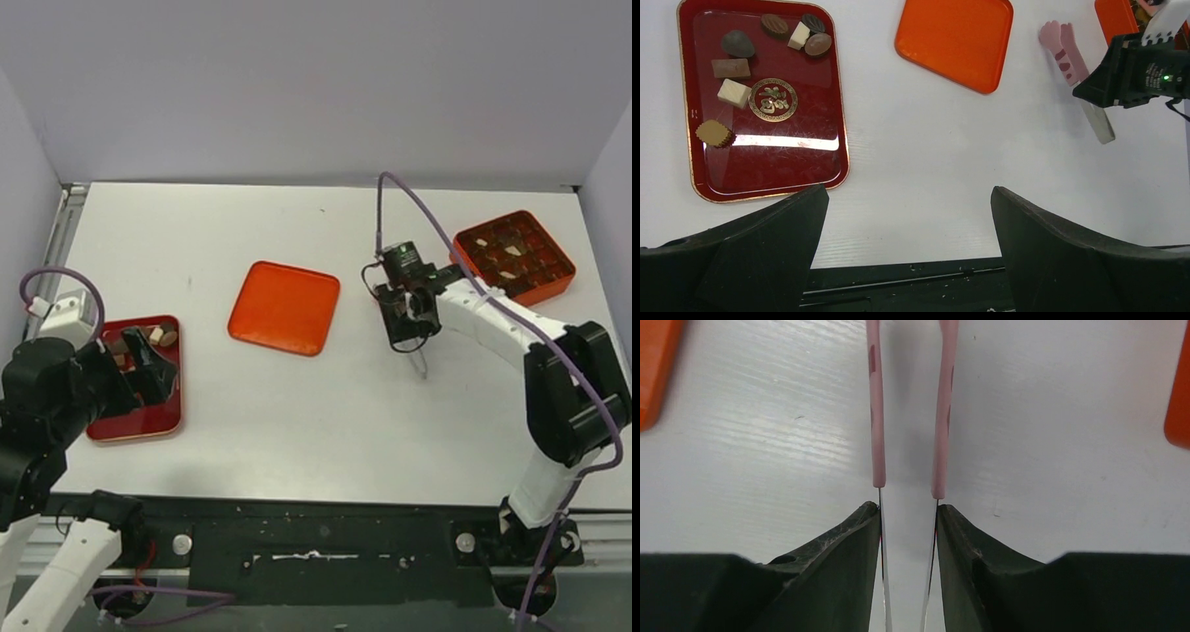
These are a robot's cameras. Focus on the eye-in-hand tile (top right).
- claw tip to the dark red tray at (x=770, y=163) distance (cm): 26.1
